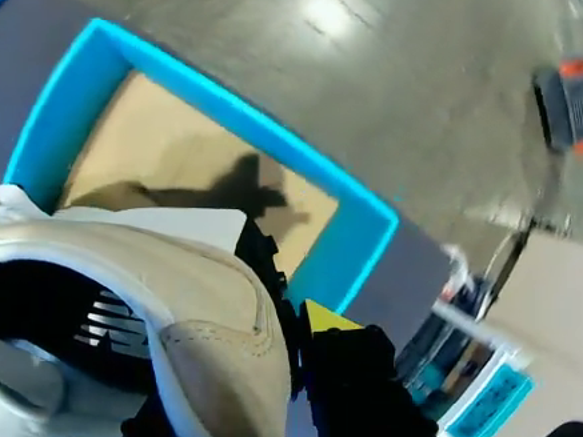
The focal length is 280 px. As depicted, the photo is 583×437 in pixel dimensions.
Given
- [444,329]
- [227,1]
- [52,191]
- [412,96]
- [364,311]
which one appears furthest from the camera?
[412,96]

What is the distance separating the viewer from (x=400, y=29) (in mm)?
1206

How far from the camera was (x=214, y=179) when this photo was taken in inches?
13.94

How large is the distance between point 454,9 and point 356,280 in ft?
6.743

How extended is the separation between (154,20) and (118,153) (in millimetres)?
1053

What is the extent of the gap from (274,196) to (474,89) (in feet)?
5.850

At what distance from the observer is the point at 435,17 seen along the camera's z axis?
124.7 centimetres

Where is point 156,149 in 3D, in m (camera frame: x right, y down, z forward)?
(-0.174, -0.087, 0.326)

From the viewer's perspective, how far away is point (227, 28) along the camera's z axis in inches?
39.42

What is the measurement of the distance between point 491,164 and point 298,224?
5.984 feet

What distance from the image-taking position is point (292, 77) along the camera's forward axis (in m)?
1.124

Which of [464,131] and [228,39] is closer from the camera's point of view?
[228,39]

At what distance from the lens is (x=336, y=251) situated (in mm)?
345

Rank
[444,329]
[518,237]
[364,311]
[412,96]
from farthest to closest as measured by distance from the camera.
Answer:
1. [518,237]
2. [412,96]
3. [444,329]
4. [364,311]

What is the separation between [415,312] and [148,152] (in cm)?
54.8

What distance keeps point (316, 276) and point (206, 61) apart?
1.061 meters

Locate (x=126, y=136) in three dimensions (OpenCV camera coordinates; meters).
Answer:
(-0.216, -0.104, 0.310)

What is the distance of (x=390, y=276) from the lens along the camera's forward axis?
0.470 m

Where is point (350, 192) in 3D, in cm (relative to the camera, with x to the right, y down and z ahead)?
(5.9, -2.6, 27.9)

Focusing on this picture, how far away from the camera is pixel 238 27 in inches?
39.83

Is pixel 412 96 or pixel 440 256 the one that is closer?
pixel 440 256

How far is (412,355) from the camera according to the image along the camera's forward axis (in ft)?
4.053

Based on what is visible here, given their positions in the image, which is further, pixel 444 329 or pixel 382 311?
pixel 444 329
